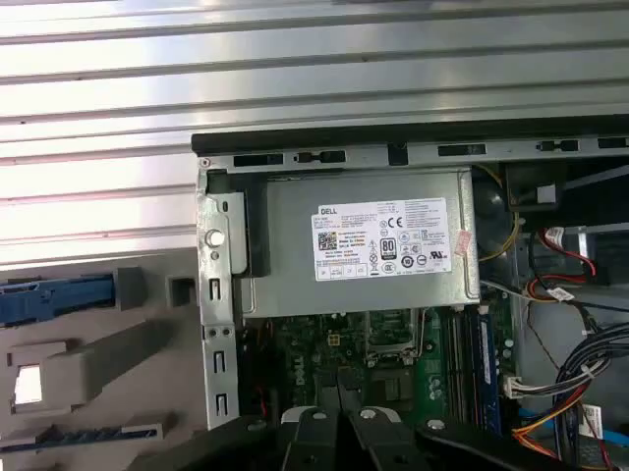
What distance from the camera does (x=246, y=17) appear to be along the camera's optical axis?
388mm

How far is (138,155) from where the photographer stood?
379mm

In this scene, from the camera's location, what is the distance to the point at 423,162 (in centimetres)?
21.4

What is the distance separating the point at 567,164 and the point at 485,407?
0.23m

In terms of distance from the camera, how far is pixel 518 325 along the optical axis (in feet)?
1.23

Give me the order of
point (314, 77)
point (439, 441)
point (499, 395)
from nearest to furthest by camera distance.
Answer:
1. point (439, 441)
2. point (499, 395)
3. point (314, 77)

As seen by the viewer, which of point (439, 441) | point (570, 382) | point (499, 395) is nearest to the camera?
point (439, 441)

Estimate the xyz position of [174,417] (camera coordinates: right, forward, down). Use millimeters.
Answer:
(-129, 363, 167)

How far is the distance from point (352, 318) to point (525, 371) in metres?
0.18

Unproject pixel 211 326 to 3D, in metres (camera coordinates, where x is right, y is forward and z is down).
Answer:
(-0.052, 0.204, 0.045)

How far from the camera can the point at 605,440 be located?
0.31 m

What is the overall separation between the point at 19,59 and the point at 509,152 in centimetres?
45.2

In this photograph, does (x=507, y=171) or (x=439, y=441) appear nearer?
(x=439, y=441)

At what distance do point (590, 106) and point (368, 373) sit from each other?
349mm

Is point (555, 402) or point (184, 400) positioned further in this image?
point (184, 400)

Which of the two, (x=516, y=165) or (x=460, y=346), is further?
(x=460, y=346)

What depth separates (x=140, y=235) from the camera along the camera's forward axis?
37.6cm

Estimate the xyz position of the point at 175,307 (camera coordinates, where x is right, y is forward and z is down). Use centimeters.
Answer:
(-12.9, 36.8, 6.4)

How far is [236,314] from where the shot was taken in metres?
0.21

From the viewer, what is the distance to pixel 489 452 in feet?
0.31

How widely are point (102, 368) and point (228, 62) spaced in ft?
0.98

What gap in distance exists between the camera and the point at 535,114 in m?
0.39

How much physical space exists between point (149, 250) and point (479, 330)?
1.039 feet
